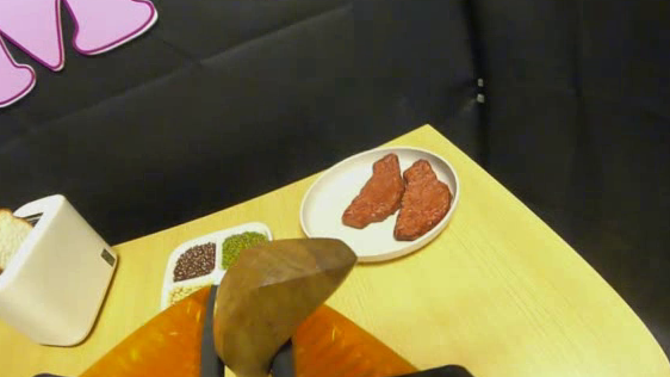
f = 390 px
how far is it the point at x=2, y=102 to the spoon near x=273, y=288 Approx. 694 mm
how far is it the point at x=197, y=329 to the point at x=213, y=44 Approx. 585 mm
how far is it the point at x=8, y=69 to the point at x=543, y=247 Approx. 828 mm
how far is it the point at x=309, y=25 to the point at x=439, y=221 Approx. 442 mm
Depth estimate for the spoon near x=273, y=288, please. Approx. 83 mm
